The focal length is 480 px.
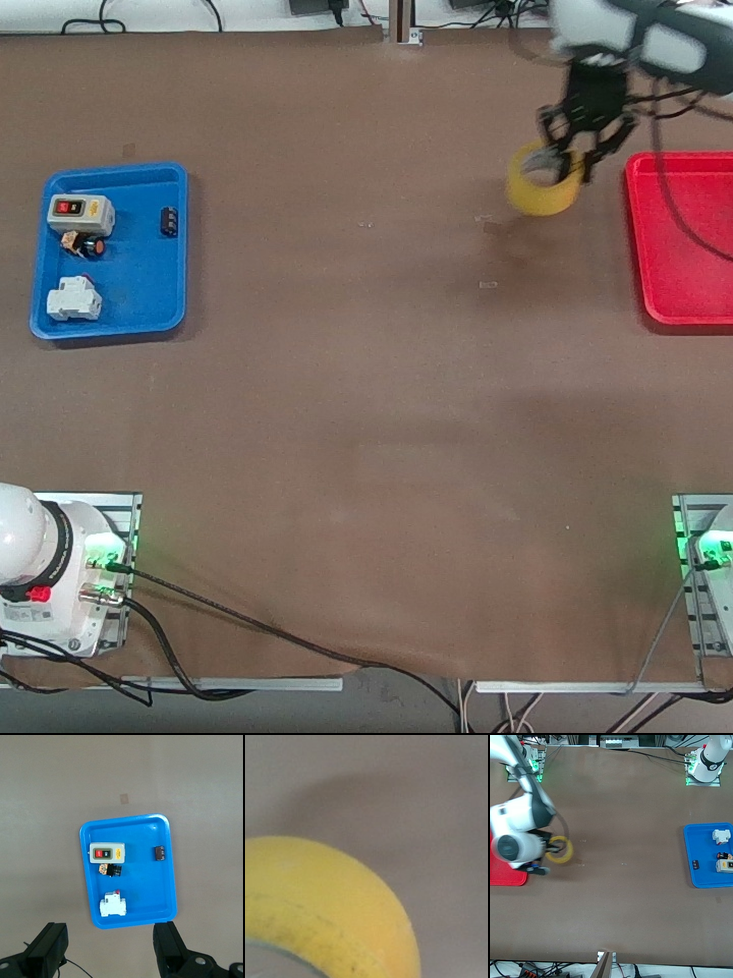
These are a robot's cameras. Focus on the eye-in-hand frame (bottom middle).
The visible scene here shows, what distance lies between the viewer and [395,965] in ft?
0.457

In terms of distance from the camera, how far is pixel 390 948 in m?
0.142

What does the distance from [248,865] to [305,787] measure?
0.550ft

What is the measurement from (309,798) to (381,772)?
0.157ft

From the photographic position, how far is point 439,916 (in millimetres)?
343

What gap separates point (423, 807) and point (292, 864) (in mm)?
173

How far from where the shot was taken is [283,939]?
0.129 m

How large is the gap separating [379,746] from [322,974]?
0.187m

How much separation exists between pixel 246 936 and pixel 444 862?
0.211 m

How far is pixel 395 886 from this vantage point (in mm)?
333

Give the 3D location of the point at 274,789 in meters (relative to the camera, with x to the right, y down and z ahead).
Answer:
(-0.056, -0.041, 0.304)

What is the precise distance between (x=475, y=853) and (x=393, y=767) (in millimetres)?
80

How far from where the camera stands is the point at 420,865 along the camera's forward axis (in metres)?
0.325

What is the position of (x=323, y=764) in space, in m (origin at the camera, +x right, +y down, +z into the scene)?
(-0.025, -0.056, 0.296)

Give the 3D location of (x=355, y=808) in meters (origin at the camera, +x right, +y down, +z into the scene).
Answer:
(-0.006, -0.030, 0.308)

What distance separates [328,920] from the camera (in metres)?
0.127

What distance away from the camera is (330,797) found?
305mm

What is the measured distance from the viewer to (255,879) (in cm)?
13.4
